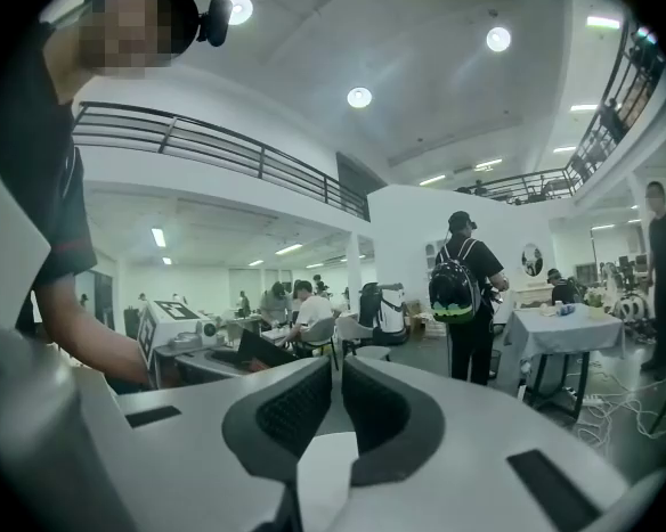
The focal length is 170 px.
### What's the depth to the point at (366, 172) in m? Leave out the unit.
6.40

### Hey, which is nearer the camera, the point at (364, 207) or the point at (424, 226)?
point at (424, 226)

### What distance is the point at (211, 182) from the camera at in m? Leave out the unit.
2.07

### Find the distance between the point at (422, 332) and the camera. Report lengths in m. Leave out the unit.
3.53

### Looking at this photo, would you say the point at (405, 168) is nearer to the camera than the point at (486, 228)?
no

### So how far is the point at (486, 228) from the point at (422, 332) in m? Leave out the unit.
2.72

